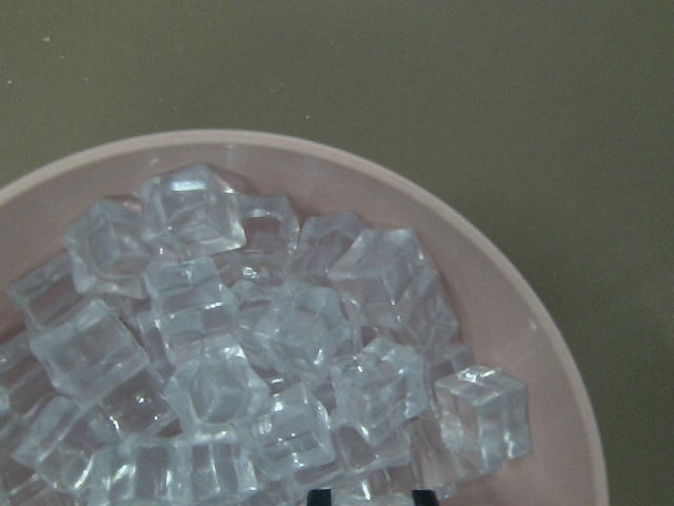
> Please report the distance between the lens and pixel (429, 239). I need it in centimeters. Roughly is fine.
14cm
> Give me the range from the camera to pixel (106, 439). I need it in centimeters. Roughly is fine.
15cm
> Between pixel (488, 86) and pixel (82, 268), which is further from where the shot was taken?
pixel (488, 86)
> Compare the depth of pixel (598, 77) and pixel (365, 180). Which is farther?
pixel (598, 77)
> Quick one: depth of pixel (365, 137) in centimeters? Roughly is fine.
23cm
